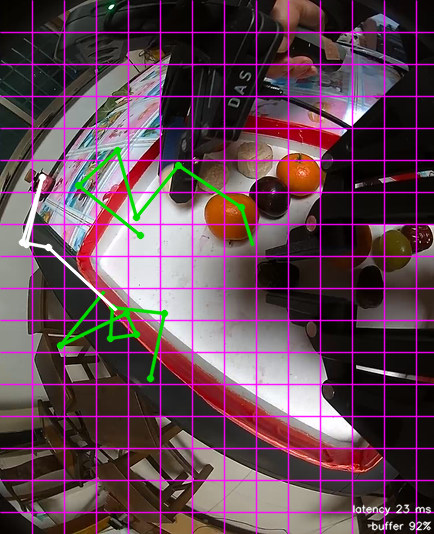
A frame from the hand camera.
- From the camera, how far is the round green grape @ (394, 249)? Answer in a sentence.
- The estimated depth of the round green grape @ (394, 249) from the camera is 3.6 in.
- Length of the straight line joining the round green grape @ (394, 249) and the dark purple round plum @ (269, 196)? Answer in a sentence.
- The round green grape @ (394, 249) and the dark purple round plum @ (269, 196) sit about 3.5 in from each other.
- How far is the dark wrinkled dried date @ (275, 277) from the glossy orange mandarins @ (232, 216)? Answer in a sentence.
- Going straight from the dark wrinkled dried date @ (275, 277) to the glossy orange mandarins @ (232, 216) covers 1.7 in.
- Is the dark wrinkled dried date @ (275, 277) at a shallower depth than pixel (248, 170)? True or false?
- True
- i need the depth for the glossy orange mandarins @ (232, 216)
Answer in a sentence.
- The range from the camera to the glossy orange mandarins @ (232, 216) is 4.7 in.
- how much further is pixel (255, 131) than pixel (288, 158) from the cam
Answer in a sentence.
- Along the optical axis, pixel (255, 131) lies beyond pixel (288, 158) by 1.6 in.
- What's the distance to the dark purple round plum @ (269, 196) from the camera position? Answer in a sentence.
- The z-distance from the camera to the dark purple round plum @ (269, 196) is 4.9 in.
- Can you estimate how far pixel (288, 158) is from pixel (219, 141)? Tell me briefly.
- From pixel (219, 141) to pixel (288, 158) it is 2.4 in.
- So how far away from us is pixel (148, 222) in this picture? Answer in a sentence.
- The estimated depth of pixel (148, 222) from the camera is 7.2 in.
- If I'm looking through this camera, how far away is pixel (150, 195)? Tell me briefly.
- The distance from the camera to pixel (150, 195) is 7.7 in.
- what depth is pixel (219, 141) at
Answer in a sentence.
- Judging by eye, pixel (219, 141) is 3.5 in from the camera.
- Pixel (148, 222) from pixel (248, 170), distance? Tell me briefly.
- The distance from pixel (148, 222) to pixel (248, 170) is 4.1 in.
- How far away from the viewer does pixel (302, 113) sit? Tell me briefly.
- The distance from the camera to pixel (302, 113) is 6.5 in.
